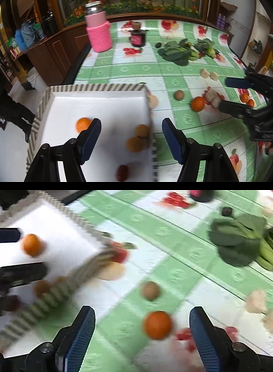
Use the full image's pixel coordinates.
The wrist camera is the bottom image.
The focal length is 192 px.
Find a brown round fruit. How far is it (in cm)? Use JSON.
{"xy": [150, 290], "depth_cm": 21.4}
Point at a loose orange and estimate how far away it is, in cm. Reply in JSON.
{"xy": [157, 325], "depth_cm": 17.6}
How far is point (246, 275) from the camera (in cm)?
24.1
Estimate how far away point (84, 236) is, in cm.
28.5
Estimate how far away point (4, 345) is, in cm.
16.9
